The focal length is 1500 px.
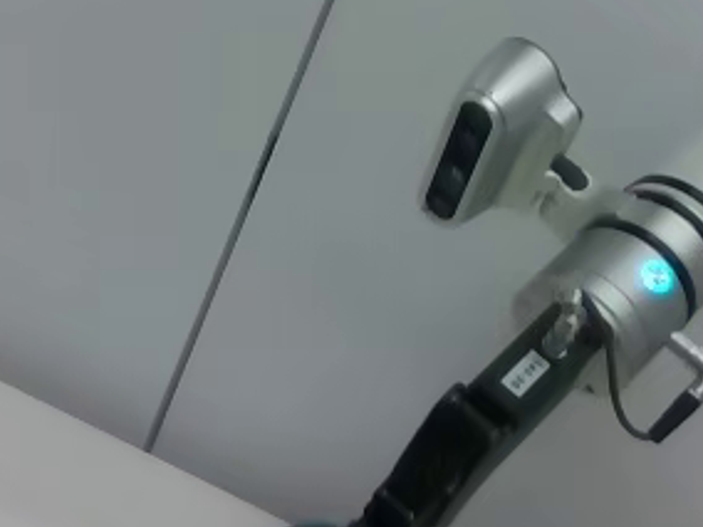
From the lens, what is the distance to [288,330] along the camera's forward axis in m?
0.918

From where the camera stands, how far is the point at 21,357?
0.951 metres

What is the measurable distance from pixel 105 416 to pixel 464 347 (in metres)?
0.229

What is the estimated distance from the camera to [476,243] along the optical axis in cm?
89.4

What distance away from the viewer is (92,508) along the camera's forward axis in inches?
30.59

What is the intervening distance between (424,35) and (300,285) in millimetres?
168

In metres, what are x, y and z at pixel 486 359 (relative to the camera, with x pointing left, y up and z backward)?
(-0.079, -0.056, -0.899)

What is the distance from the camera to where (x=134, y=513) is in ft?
2.616

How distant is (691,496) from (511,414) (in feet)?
1.185

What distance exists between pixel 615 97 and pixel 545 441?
0.203 metres

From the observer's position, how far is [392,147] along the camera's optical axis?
899 millimetres

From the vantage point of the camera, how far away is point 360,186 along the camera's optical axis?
904 mm

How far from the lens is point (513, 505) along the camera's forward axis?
901 millimetres

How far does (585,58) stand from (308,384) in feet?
0.833

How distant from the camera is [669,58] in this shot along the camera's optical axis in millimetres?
865

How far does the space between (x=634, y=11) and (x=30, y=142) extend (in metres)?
0.377

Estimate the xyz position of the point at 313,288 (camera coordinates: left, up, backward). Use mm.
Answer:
(23, -15, -914)

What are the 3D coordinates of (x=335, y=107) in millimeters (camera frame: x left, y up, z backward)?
(9, 94, -903)
